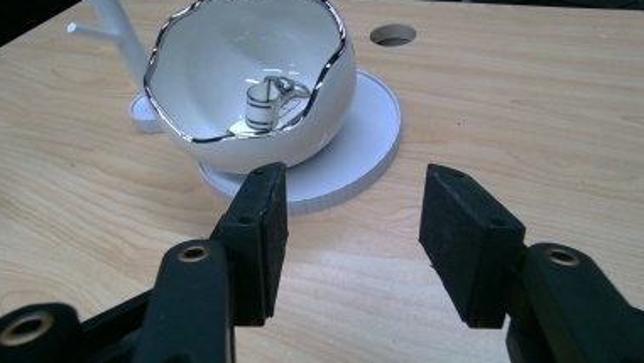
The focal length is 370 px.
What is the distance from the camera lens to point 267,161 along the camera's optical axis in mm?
223

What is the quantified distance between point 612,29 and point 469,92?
169 mm

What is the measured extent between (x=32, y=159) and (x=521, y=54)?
0.468 metres

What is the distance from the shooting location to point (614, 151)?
9.86 inches

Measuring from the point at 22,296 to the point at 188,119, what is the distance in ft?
0.527

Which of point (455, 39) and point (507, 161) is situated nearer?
point (507, 161)

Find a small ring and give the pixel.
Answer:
(266, 107)

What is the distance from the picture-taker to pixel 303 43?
271mm

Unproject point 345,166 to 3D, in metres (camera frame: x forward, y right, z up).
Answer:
(0.258, 0.017, 0.011)

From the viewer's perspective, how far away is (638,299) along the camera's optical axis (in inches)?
7.37

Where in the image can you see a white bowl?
(251, 80)

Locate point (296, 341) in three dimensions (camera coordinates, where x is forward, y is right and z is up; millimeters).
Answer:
(198, -14, -87)

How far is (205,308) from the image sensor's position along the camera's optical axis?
0.186 feet

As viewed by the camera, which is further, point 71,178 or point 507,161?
point 71,178

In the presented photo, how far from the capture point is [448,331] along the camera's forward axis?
0.190m

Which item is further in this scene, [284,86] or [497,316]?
[284,86]

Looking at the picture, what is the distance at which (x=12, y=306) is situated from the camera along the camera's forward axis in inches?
9.46

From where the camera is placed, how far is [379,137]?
0.896 ft

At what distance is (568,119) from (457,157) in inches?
3.76
